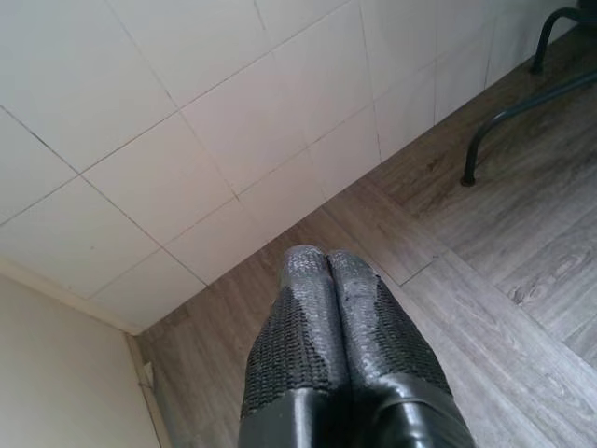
Query: How far into the scene is the spot at [183, 33], counting from the camera (cm)? Use a full sentence.
Result: The spot at [183, 33] sits 56.1 cm from the camera.
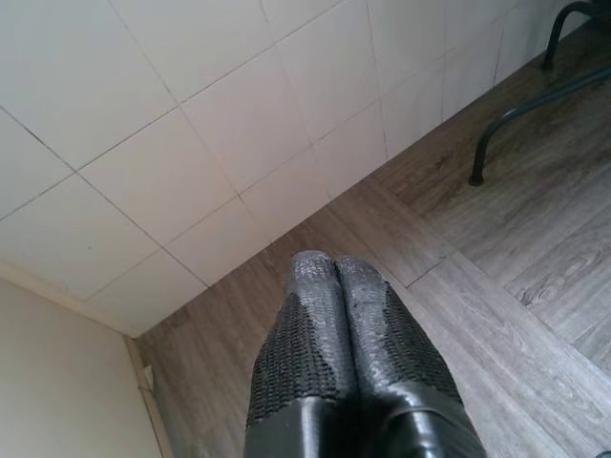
Query: How far into the scene is the spot at [135, 199], counting from the camera (cm)? Use a full sentence.
Result: The spot at [135, 199] sits 70.3 cm from the camera.
